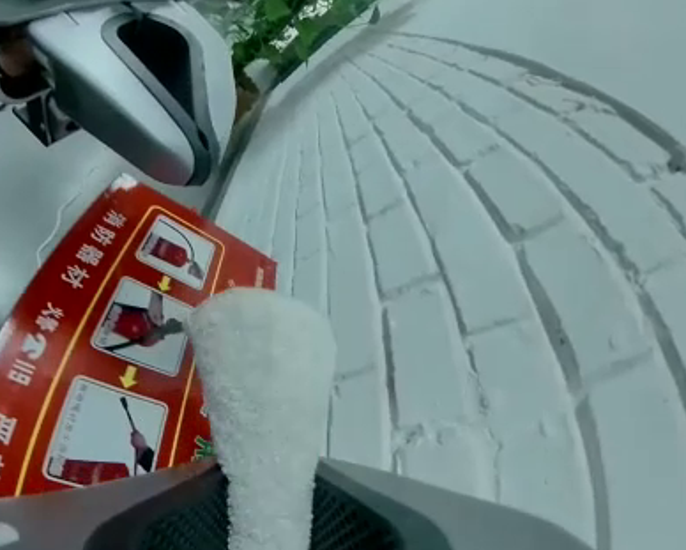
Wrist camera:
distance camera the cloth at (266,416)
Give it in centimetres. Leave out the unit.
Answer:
7.6
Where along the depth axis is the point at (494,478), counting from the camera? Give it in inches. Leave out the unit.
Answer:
5.0
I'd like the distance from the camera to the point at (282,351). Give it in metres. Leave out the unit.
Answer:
0.090
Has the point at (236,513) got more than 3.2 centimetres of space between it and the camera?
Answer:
yes
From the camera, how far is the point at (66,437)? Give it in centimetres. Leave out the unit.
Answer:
7.4
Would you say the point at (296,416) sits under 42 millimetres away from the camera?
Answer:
no
